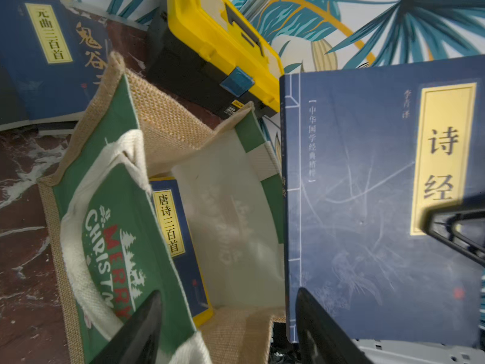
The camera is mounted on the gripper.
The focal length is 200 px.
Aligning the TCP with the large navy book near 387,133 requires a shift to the right.
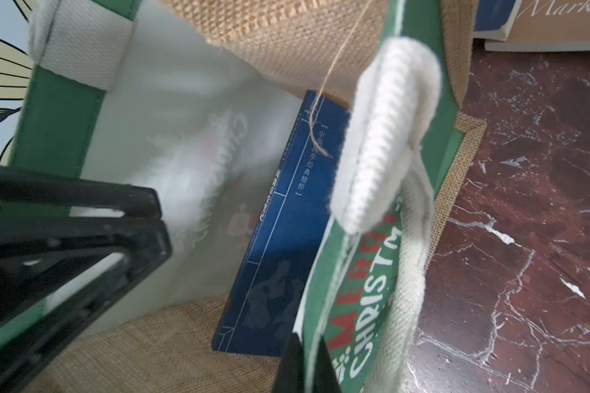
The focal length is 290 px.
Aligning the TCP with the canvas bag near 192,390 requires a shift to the left.
